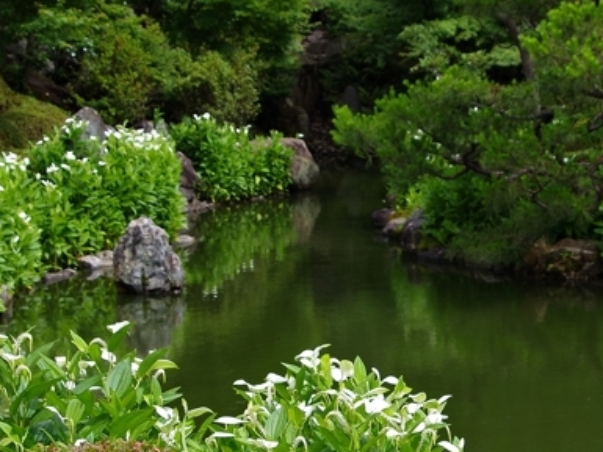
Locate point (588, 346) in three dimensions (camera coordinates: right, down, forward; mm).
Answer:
(1936, 814, 9155)

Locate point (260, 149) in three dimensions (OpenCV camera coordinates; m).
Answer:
(-0.54, -1.03, 18.73)

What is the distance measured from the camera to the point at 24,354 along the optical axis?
16.2ft

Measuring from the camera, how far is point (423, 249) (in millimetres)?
13209

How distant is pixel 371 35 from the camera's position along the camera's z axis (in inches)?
852

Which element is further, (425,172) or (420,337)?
(425,172)

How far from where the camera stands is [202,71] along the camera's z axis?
19.5 metres

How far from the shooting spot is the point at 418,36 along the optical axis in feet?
64.9

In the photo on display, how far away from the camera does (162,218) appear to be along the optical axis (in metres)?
14.0

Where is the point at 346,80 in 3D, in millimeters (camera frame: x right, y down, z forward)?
(790, -2494, 23753)

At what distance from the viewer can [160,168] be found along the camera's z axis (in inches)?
556

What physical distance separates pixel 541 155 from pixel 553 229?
87cm

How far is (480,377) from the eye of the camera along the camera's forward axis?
8318mm

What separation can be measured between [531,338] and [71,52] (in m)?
10.6

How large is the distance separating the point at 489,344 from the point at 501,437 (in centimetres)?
229

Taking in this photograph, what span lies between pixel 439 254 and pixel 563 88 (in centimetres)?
244

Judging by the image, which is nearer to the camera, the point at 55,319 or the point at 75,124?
the point at 55,319

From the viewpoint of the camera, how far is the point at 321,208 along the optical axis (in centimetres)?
1754

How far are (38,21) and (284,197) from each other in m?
4.53

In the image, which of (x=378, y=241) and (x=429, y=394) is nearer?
(x=429, y=394)

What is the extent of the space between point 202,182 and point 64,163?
13.9 feet

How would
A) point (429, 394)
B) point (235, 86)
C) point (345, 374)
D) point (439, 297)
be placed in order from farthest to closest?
point (235, 86)
point (439, 297)
point (429, 394)
point (345, 374)

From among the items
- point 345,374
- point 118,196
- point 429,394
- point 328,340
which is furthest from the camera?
point 118,196
